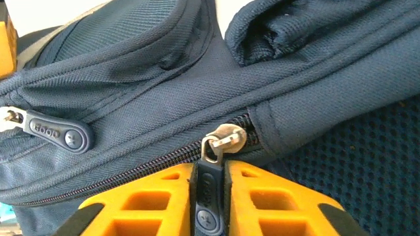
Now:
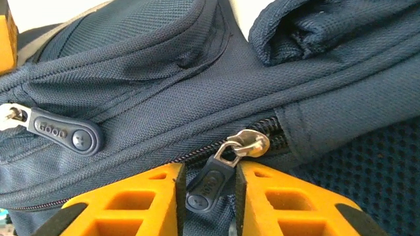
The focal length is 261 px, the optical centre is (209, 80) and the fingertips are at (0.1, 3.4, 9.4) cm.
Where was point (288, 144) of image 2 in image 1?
[260, 140]
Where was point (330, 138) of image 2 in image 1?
[297, 132]
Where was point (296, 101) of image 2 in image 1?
[266, 99]
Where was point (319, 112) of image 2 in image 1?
[287, 108]
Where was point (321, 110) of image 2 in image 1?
[289, 106]
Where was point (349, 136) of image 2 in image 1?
[315, 130]
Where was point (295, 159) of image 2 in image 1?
[269, 155]
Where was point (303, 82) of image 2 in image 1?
[272, 81]
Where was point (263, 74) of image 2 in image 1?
[236, 75]
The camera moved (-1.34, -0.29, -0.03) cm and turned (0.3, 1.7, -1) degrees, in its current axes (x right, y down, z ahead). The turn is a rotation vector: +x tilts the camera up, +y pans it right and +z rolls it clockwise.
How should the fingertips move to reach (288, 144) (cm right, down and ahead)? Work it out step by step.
Same point in image 1: (260, 140)
Lens distortion: small
Corrected for the turn = (260, 140) rotated by (-0.3, -1.7, 1) degrees = (251, 142)
Parallax in x = 251 - 288 = -37 px
Pixels from centre = 251 - 209 = 42 px
Depth = (focal length × move right - pixels from centre × move ahead) / parallax = (261 × (-1.34) - 42 × (-0.03)) / (-37) = (-349.74 - (-1.26)) / (-37) = -348.48 / (-37) = 9.4 cm
Right of the camera = (x - centre x) × depth / focal length = (288 - 209) × 9.4 / 261 = 2.8 cm
Down from the camera = (y - centre y) × depth / focal length = (144 - 80) × 9.4 / 261 = 2.3 cm
Offset = (right, down, depth) - fingertips = (2.8, 2.3, 9.4) - (0.1, 3.4, 9.4) = (2.7, -1.1, 0.0) cm
Between the fingers? maybe
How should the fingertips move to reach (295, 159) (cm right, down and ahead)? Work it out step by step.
Same point in image 1: (269, 155)
Lens distortion: small
Corrected for the turn = (269, 155) rotated by (-0.3, -1.7, 1) degrees = (260, 157)
Parallax in x = 260 - 295 = -35 px
Pixels from centre = 260 - 209 = 51 px
Depth = (focal length × move right - pixels from centre × move ahead) / parallax = (261 × (-1.34) - 51 × (-0.03)) / (-35) = (-349.74 - (-1.53)) / (-35) = -348.21 / (-35) = 9.9 cm
Right of the camera = (x - centre x) × depth / focal length = (295 - 209) × 9.9 / 261 = 3.3 cm
Down from the camera = (y - centre y) × depth / focal length = (159 - 80) × 9.9 / 261 = 3.0 cm
Offset = (right, down, depth) - fingertips = (3.3, 3.0, 9.9) - (0.1, 3.4, 9.4) = (3.2, -0.4, 0.5) cm
Between the fingers? maybe
